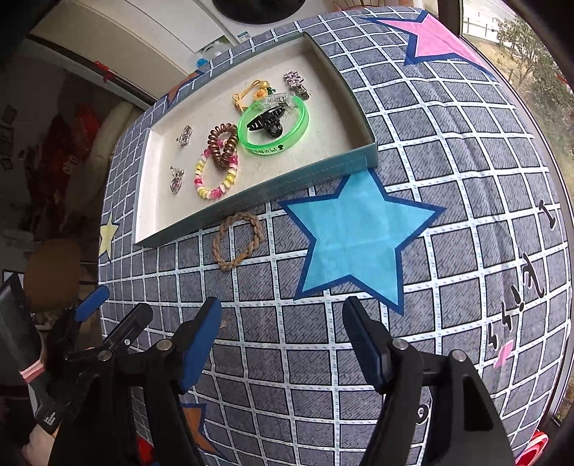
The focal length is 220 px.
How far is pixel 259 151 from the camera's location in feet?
0.65

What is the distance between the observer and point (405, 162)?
0.500 feet

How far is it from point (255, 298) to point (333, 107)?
19.9 centimetres

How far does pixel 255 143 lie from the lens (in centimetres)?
21.3

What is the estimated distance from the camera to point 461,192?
12.9 centimetres

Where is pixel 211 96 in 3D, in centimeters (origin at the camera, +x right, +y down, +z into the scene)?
(-10.3, -22.1, 26.3)

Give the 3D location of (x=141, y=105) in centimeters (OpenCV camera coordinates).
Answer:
(-84.2, -84.2, 93.0)

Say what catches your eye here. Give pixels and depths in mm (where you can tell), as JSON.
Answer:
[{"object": "blue star", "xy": [354, 233], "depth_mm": 165}, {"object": "shallow tray", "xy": [251, 195], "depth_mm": 180}, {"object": "pink star", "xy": [431, 32]}, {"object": "braided brown band", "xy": [236, 246]}]

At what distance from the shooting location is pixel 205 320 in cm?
9.2

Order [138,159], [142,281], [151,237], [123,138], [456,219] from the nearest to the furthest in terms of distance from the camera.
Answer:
[456,219], [151,237], [142,281], [138,159], [123,138]

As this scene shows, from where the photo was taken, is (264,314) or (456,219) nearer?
(456,219)

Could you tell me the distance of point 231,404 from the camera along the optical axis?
0.19 meters

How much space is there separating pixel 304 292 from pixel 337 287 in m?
0.03

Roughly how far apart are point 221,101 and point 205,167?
0.11m

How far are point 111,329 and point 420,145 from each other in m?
0.56

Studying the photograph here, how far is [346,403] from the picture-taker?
0.476ft

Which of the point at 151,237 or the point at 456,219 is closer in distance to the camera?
the point at 456,219

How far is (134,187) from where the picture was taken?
0.33 metres
